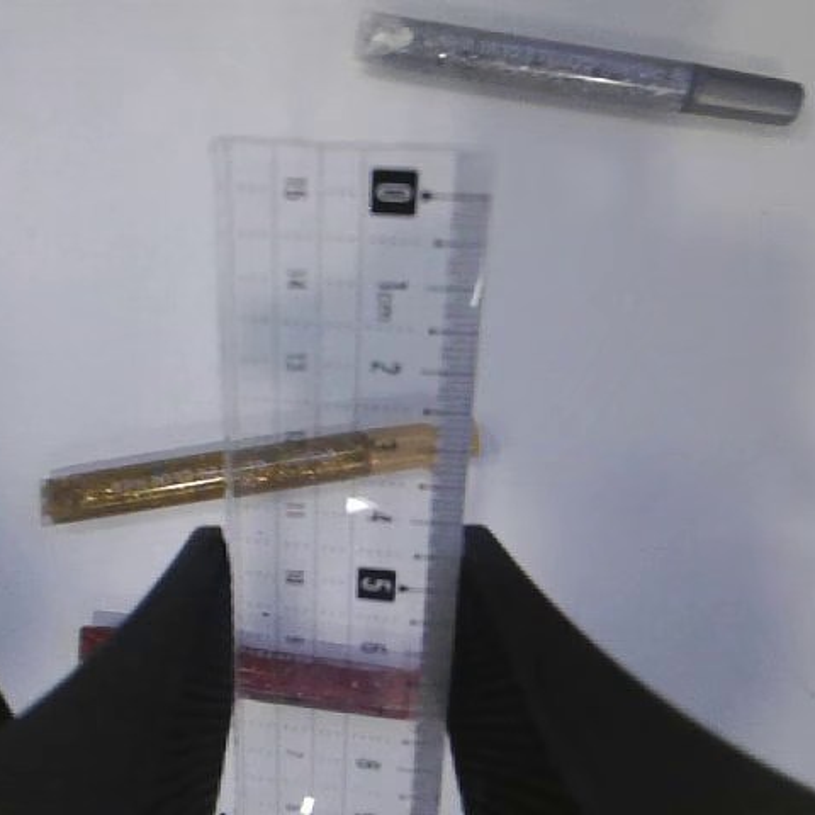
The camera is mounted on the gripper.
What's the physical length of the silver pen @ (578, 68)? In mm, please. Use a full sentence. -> The overall length of the silver pen @ (578, 68) works out to 130 millimetres.
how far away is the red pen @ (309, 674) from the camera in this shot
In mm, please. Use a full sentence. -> The distance from the camera to the red pen @ (309, 674) is 118 millimetres.
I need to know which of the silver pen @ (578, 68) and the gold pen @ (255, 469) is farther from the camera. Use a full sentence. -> When the silver pen @ (578, 68) and the gold pen @ (255, 469) are compared by camera distance, the farther is the silver pen.
